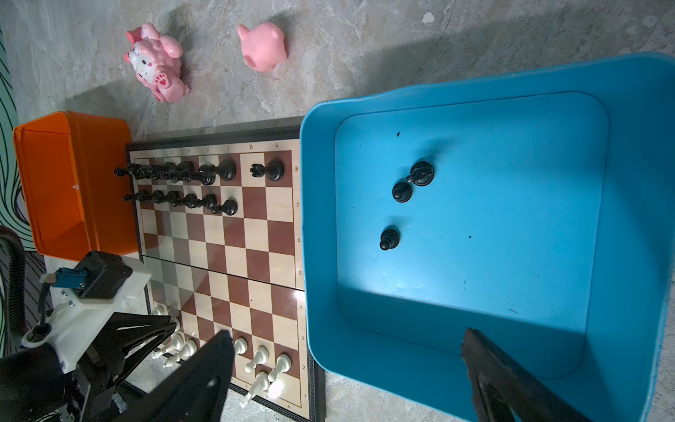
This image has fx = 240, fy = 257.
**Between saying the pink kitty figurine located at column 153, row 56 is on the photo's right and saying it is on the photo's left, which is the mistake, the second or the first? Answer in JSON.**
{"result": "the first"}

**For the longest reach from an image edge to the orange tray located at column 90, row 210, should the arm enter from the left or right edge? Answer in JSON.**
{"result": "right"}

